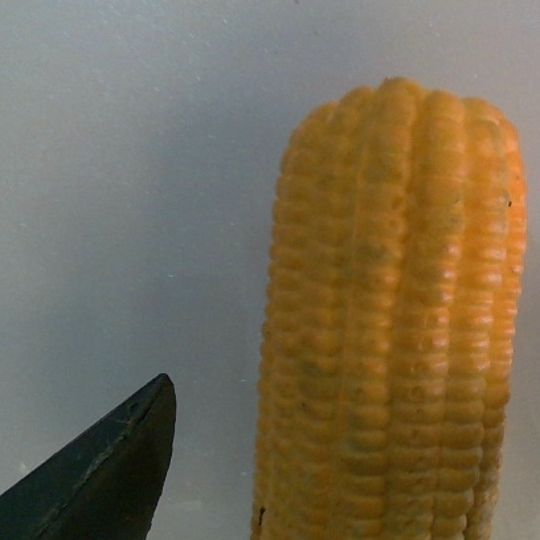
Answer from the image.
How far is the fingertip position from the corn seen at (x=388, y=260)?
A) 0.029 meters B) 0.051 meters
A) 0.029 meters

